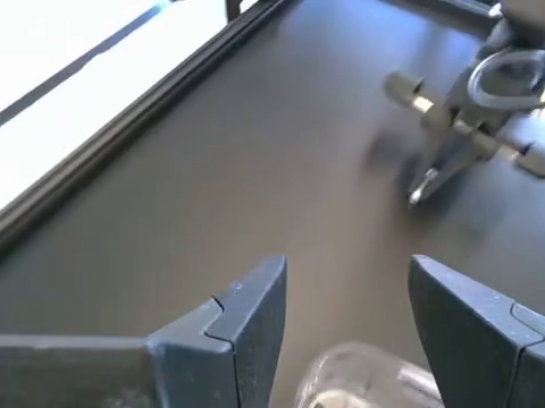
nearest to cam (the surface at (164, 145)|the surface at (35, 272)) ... The surface at (35, 272)
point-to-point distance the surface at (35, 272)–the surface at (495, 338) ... 38.7 cm
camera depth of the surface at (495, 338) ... 5.9 cm
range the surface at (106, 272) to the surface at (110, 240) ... 3.2 cm
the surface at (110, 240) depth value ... 36.4 cm
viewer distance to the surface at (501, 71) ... 30.3 cm
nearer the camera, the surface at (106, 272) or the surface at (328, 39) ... The surface at (106, 272)
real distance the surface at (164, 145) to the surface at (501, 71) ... 34.5 cm
